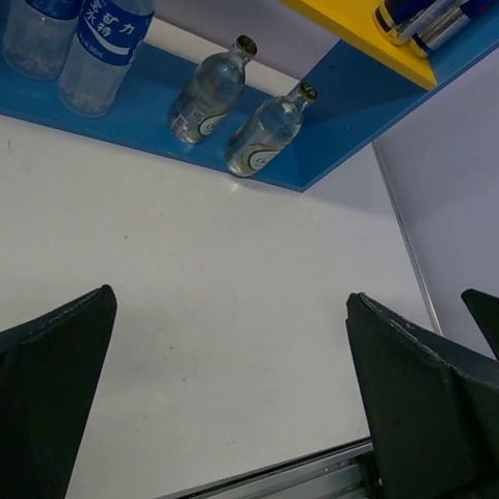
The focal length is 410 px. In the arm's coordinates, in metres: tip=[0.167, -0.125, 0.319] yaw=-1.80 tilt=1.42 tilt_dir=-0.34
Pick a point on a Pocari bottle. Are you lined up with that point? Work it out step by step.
Pocari bottle: at (41, 25)
Going straight down, the gripper lands at: (44, 402)
Gap right in the picture ≈ -0.107 m
Gap up in the picture ≈ 0.350 m
Picture right, in the arm's axes = (cos(yaw), sin(yaw)) = (cos(-1.80), sin(-1.80)) = (-0.227, -0.974)
Picture up, in the arm's axes = (-sin(yaw), cos(yaw)) = (0.974, -0.227)
Move = gap right × picture right + gap up × picture up = -0.107 × (-0.227, -0.974) + 0.350 × (0.974, -0.227) = (0.365, 0.025) m
Goal = tip + move = (0.167, -0.125) + (0.365, 0.025) = (0.532, -0.100) m
Length of the move = √(0.365² + 0.025²) = 0.366 m
Lined up (within 0.02 m)? 0.366 ≥ 0.02, so no
